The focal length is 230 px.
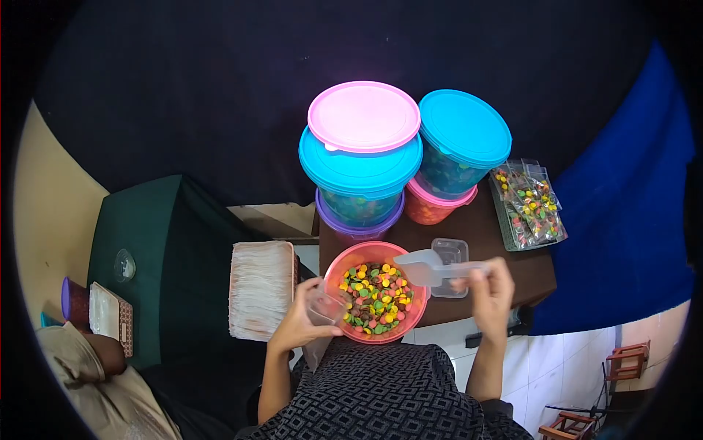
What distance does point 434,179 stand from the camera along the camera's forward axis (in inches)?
18.18

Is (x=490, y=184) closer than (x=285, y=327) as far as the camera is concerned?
No

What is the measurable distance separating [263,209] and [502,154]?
0.89 m

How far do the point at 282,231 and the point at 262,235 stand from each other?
0.488ft

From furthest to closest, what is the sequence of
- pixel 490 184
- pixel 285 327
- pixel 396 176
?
pixel 490 184 > pixel 396 176 > pixel 285 327

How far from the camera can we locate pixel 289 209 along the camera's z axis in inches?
36.51

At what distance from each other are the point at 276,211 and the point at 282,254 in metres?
0.33

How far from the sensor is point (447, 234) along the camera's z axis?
0.67m

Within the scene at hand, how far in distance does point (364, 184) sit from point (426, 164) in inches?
6.78

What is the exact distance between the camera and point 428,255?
0.28 metres

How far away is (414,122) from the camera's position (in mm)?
371

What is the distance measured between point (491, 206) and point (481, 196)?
51mm

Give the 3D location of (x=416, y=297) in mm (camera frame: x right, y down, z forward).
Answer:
(137, 193, 481)

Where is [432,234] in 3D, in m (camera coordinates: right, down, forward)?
(0.234, 0.065, 0.671)

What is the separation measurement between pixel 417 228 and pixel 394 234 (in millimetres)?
80

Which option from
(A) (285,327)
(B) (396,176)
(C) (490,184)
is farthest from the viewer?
(C) (490,184)

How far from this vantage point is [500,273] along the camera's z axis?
21.3cm

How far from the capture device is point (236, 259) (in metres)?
0.64

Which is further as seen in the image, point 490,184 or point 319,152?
point 490,184

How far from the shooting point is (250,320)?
0.56 m

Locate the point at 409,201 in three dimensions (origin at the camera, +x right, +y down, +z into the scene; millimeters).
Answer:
(153, -32, 639)

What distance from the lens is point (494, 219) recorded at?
0.67 metres

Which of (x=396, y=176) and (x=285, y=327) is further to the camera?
(x=396, y=176)
